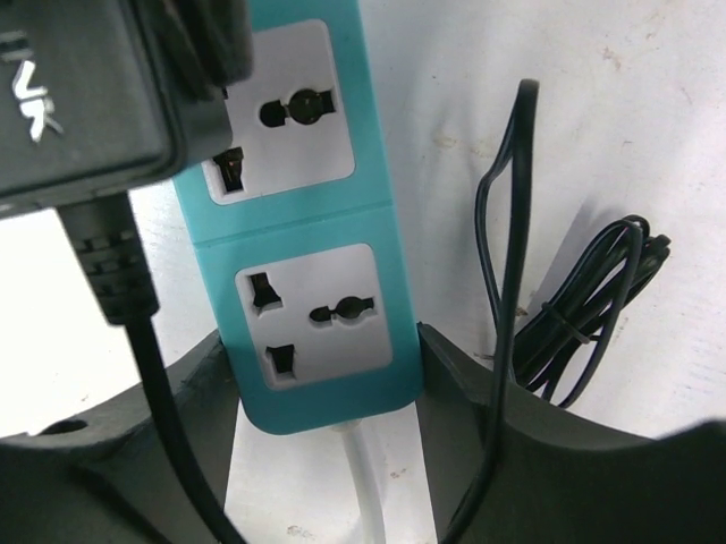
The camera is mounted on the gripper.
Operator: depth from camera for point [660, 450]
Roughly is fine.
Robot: Around 0.04 meters
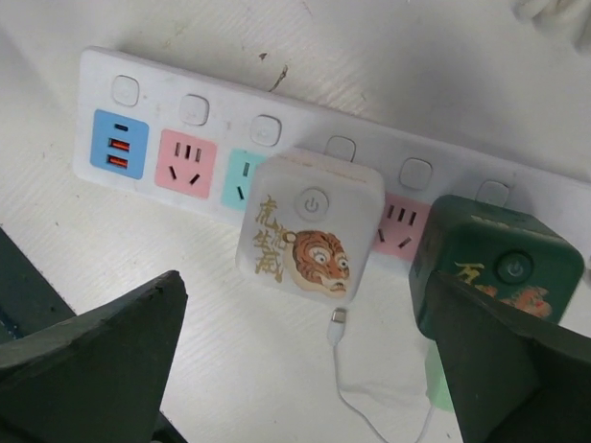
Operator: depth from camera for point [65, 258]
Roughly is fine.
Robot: Around 0.31 meters
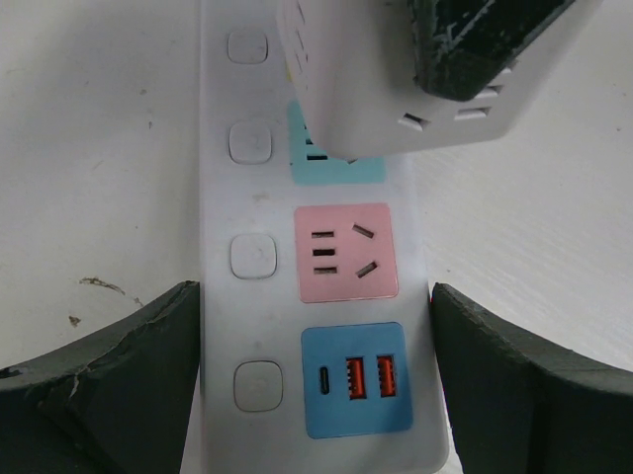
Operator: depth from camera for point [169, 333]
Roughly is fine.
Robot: Around 0.11 meters
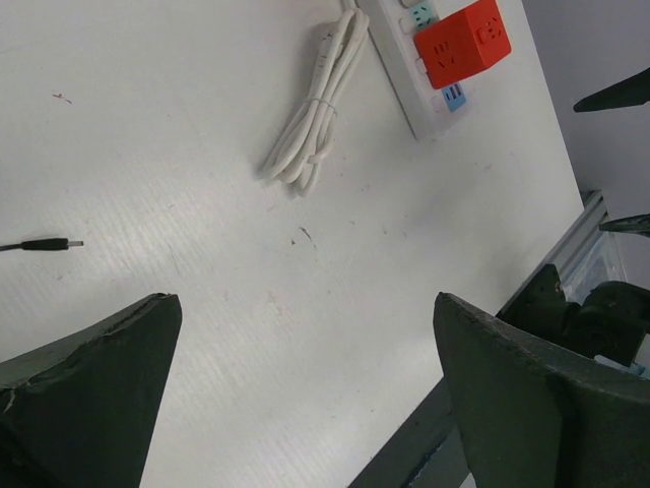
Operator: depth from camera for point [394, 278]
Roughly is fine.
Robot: Around 0.47 meters
